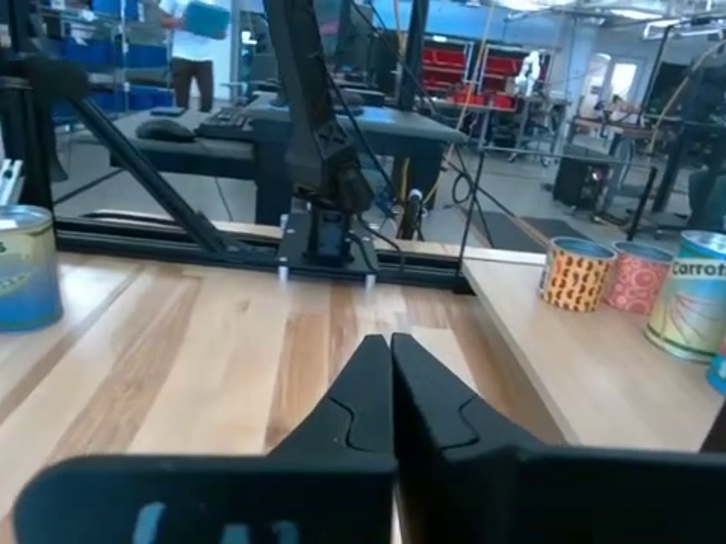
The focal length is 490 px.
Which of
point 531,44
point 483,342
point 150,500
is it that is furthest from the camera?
point 531,44

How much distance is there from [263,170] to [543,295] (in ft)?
2.173

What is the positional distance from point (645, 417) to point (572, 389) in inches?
1.92

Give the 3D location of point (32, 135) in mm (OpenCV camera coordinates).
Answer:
(-376, -156, 527)

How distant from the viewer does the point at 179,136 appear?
98.0 centimetres

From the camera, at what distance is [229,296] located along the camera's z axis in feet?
1.750

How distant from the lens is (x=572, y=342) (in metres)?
0.446

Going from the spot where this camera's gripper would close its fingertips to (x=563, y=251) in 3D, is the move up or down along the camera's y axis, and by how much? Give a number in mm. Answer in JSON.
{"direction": "up", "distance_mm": 40}

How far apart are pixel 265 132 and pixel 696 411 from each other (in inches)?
33.48

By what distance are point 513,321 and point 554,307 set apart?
0.226 feet

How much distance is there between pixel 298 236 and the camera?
65.6 centimetres

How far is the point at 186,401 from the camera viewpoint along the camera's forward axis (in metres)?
0.366

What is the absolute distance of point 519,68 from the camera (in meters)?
3.820

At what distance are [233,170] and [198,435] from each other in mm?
750

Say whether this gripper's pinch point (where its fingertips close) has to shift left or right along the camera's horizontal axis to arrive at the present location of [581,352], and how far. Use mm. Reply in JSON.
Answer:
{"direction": "right", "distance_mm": 183}

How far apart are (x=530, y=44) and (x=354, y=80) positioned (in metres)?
2.889

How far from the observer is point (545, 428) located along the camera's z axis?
0.399 meters

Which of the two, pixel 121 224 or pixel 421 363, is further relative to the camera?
pixel 121 224

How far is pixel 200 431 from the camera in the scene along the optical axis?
338 millimetres

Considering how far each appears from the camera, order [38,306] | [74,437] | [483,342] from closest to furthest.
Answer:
[74,437] < [38,306] < [483,342]

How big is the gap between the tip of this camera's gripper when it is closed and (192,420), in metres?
0.283

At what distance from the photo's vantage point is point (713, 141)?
3.815 m

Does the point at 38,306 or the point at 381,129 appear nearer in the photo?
the point at 38,306

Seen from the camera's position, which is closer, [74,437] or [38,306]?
[74,437]

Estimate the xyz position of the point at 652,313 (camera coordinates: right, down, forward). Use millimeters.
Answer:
(268, 39, 470)

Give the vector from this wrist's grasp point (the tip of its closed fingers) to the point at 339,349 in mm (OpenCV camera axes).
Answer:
(-26, 55, 355)

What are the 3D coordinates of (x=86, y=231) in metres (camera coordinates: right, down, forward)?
(-0.361, -0.053, 0.614)
